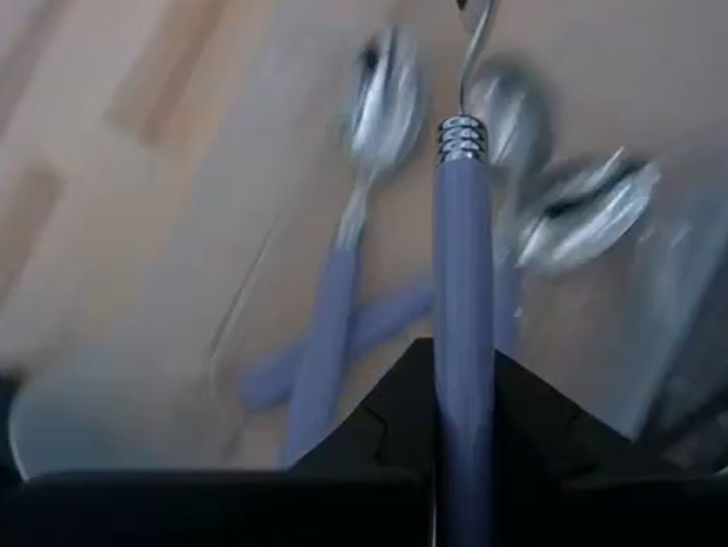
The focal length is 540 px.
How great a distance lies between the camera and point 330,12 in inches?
8.85

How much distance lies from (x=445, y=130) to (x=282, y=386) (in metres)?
0.144

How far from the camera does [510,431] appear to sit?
0.071 meters

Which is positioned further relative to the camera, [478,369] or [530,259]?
[530,259]

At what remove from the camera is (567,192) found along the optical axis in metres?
0.195

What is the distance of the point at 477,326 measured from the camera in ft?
0.257

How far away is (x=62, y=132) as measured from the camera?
0.789 ft

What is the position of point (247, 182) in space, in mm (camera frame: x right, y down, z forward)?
(-47, -37, 223)

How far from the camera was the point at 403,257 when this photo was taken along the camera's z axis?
8.19 inches

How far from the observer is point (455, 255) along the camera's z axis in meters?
0.082

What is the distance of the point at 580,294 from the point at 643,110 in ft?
0.247

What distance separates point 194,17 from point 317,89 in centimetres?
6.4

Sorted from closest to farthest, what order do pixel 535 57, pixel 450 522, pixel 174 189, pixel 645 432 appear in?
pixel 450 522 → pixel 645 432 → pixel 535 57 → pixel 174 189

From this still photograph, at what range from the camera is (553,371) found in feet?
0.636

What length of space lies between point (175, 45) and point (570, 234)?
181 mm

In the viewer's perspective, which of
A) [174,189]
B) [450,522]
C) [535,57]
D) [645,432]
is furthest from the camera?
[174,189]

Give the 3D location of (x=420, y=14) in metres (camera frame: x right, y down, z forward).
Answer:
(0.023, -0.105, 0.218)

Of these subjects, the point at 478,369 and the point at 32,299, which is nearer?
the point at 478,369

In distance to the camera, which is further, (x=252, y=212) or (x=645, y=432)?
(x=252, y=212)

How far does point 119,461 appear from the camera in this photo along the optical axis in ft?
0.724

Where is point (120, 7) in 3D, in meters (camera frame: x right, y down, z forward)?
(-0.105, -0.115, 0.242)

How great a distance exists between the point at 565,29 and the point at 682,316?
0.392 feet
